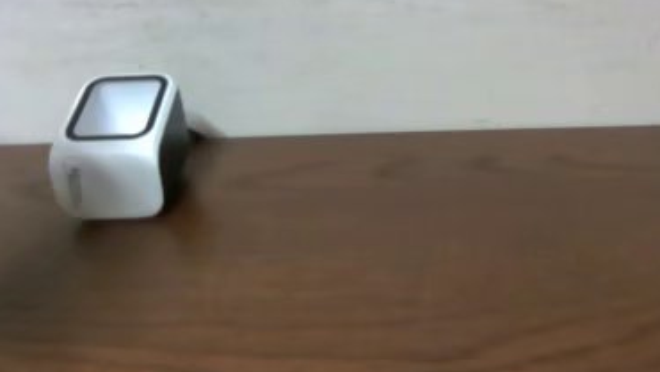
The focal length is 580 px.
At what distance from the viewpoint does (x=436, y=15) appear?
53.4cm

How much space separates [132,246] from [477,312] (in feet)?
0.87

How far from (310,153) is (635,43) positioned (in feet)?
1.07

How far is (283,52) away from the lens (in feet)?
1.86

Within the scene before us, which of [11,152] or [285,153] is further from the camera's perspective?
[11,152]

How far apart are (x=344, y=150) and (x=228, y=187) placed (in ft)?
0.40

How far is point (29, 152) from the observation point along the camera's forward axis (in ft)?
2.08

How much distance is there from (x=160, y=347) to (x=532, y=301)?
0.23m

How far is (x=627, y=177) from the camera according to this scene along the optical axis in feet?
1.57

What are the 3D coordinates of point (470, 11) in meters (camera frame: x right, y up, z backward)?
(0.130, 0.160, -0.528)

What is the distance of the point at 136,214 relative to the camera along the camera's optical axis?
48.4cm

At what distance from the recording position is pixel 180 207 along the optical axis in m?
0.50

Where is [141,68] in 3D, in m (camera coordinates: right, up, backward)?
(-0.181, 0.114, -0.592)

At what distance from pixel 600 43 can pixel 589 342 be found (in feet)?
1.07

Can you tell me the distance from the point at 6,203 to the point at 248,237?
23.5 cm

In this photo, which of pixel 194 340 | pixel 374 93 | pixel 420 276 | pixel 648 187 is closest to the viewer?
pixel 194 340

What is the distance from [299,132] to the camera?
1.986 ft

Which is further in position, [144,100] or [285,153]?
[285,153]

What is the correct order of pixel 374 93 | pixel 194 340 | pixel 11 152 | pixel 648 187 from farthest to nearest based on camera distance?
pixel 11 152 → pixel 374 93 → pixel 648 187 → pixel 194 340

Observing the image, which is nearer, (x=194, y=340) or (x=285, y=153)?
(x=194, y=340)

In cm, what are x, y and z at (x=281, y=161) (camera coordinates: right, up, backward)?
(-4.4, 2.3, -56.6)

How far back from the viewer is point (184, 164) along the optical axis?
0.57 metres

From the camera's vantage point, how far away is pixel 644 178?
18.65 inches
